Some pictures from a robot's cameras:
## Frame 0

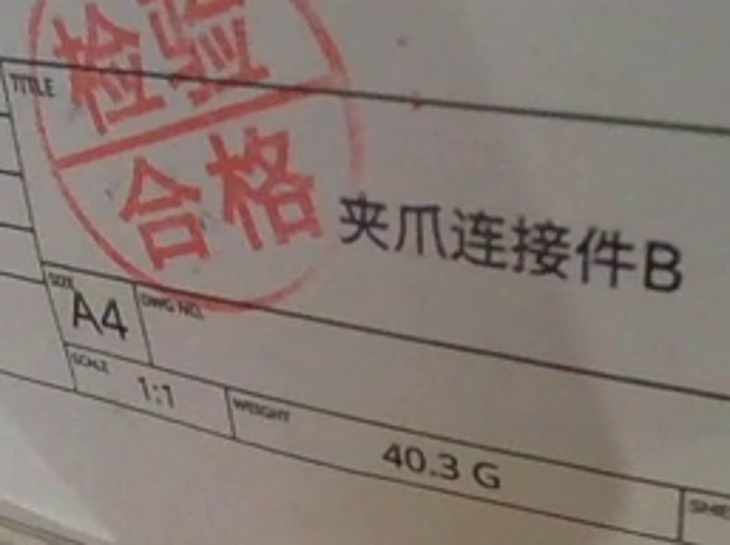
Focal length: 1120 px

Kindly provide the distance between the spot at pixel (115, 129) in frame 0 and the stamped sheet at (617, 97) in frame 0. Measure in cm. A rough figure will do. 3
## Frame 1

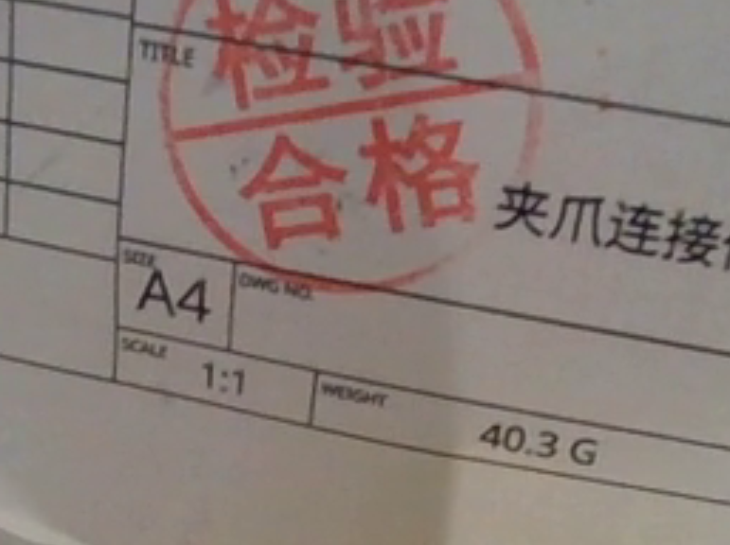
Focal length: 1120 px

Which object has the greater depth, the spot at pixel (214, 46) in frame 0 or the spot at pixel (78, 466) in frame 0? spot at pixel (78, 466) in frame 0
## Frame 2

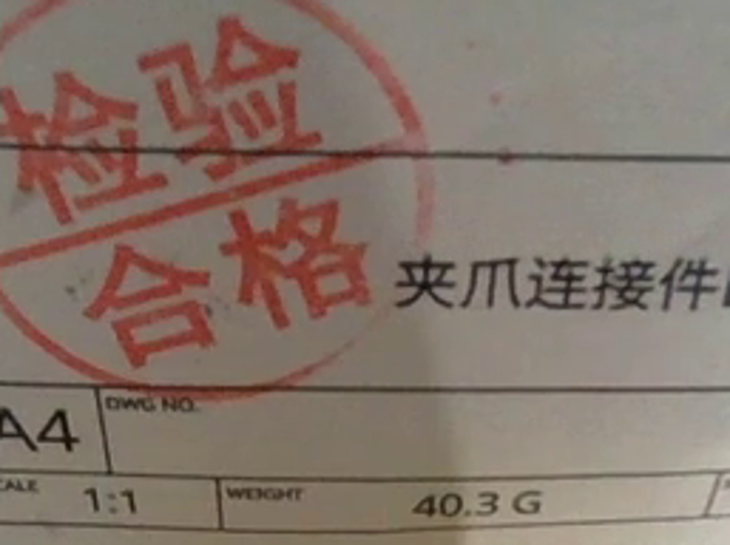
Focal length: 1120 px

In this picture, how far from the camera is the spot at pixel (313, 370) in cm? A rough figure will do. 7
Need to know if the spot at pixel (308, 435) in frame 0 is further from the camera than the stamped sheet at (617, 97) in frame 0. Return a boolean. true
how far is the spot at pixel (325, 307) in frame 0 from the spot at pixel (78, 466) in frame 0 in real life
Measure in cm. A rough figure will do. 3
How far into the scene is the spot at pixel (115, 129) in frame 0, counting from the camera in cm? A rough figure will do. 7
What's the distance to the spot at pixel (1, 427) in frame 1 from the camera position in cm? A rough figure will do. 8
